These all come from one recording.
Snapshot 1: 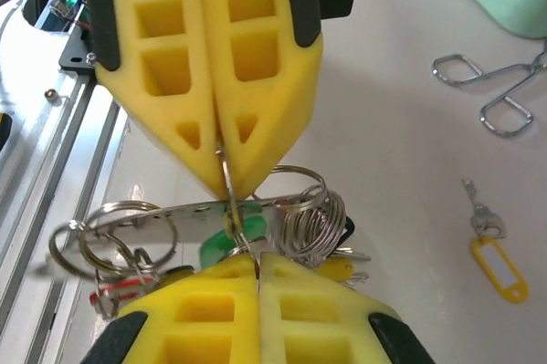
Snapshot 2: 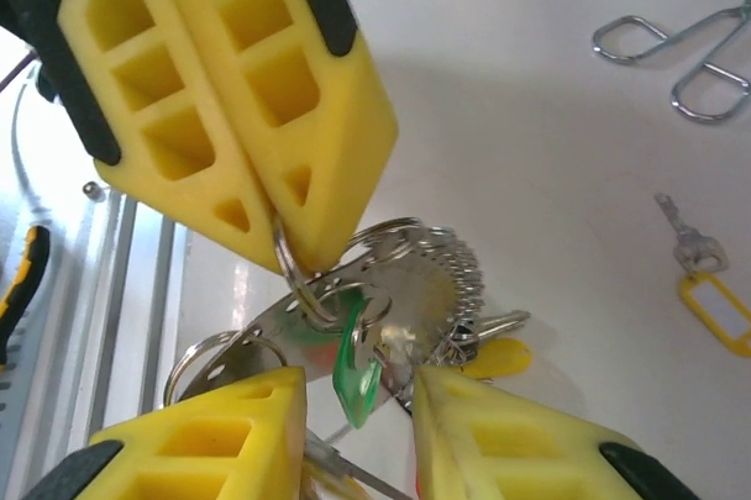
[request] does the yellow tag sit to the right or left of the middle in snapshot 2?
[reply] Right.
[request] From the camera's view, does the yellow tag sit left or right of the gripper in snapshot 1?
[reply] Right.
